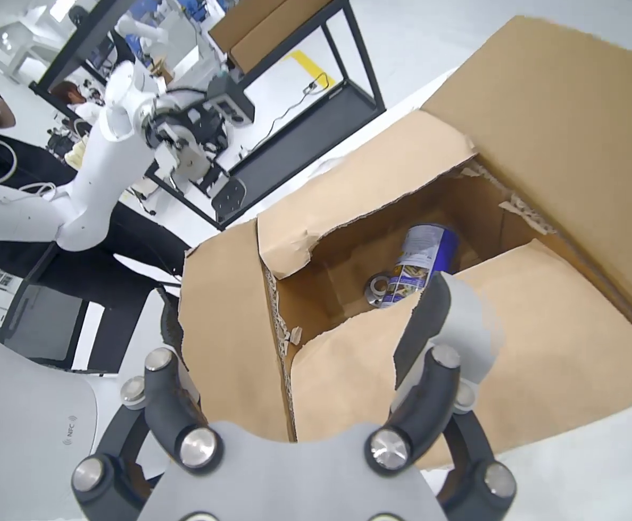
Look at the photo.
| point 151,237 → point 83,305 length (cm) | 42.7 |
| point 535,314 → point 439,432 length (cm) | 14.5 |
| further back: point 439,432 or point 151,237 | point 151,237 |
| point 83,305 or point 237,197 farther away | point 83,305 |
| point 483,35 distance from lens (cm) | 143.0 |
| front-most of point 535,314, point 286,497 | point 286,497 |
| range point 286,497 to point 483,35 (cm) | 216.4 |
